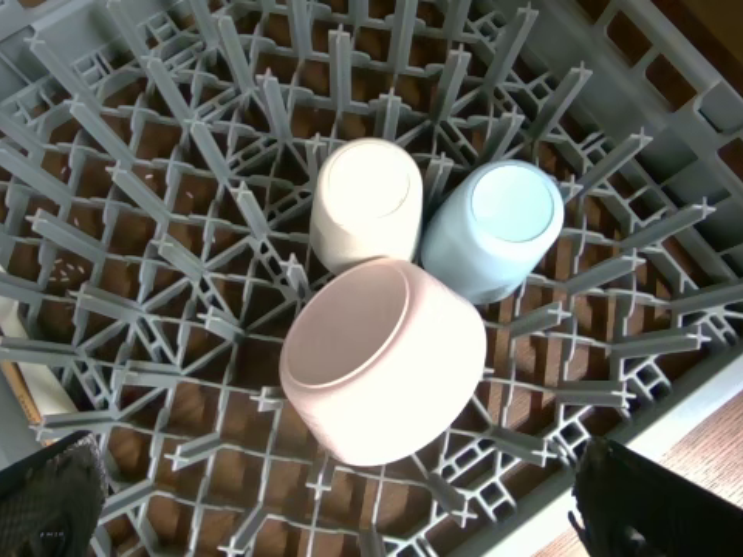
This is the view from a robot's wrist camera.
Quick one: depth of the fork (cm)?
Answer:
33.3
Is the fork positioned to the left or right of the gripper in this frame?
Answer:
left
